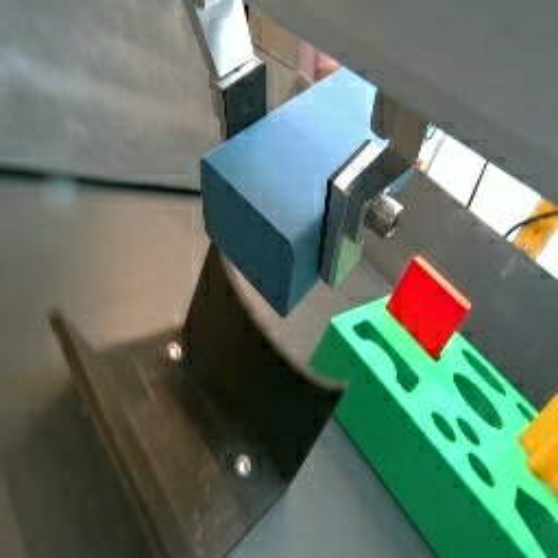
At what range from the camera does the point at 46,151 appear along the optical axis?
12.13 inches

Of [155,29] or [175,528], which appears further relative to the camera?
[155,29]

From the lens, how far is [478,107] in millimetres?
59

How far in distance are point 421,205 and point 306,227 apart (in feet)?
1.702

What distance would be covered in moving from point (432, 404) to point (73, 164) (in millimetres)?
365

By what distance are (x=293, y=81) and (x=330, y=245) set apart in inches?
24.44

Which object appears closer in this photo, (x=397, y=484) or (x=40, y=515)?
(x=40, y=515)

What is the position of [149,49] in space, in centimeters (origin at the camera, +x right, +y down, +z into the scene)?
(-15.0, -21.0, 41.0)

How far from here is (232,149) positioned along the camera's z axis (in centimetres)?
13.1

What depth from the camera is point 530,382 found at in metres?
0.480

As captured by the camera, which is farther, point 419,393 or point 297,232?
point 419,393

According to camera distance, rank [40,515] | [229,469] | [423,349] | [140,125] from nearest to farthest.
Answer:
[40,515]
[229,469]
[423,349]
[140,125]

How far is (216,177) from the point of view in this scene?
124 mm

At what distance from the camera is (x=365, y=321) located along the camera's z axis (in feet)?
1.070

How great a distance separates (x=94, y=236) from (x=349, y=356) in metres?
0.232

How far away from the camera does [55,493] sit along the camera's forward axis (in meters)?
0.159

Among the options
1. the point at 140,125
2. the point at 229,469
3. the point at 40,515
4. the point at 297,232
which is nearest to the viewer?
the point at 297,232

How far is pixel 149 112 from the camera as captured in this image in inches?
15.70

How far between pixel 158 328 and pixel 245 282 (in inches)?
4.90

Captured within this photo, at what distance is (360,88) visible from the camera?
165 mm

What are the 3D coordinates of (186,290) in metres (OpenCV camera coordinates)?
(-0.078, 0.008, 0.307)

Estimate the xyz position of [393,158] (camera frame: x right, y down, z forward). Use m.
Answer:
(0.036, -0.027, 0.100)

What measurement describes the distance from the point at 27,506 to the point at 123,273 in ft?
0.505
